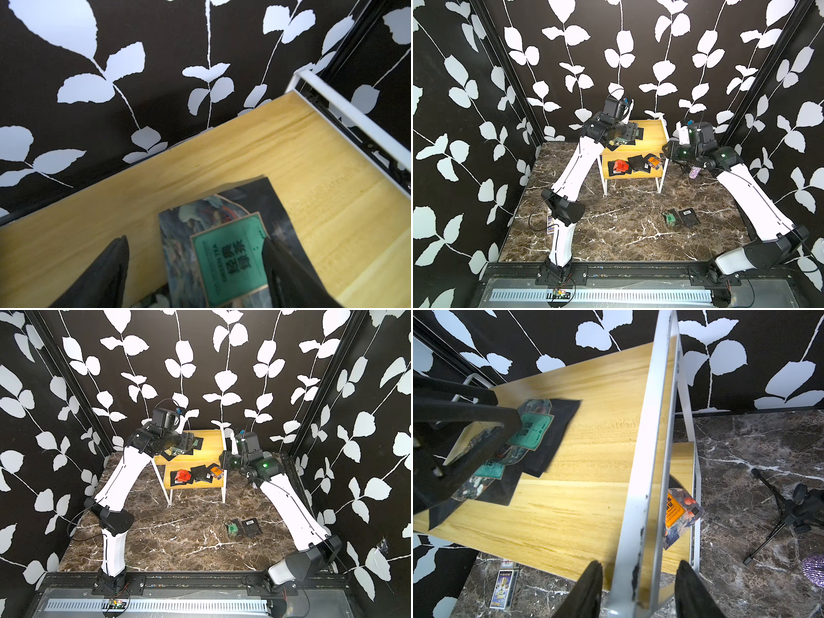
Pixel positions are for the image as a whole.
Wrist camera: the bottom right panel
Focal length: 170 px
Q: For the TCP to reach the white frame rail seen at <648, 443>, what translation is needed in the TCP frame (inches)?
A: Move 0.2 inches right, 2.3 inches up and 1.0 inches forward.
Q: What is the projected distance from the fingertips to the small black tripod seen at <786, 507> along the approach direction (inches)?
A: 7.1 inches along the approach axis.
Q: State whether the small black tripod seen at <786, 507> appears left or right of the gripper.
A: Right, I think.
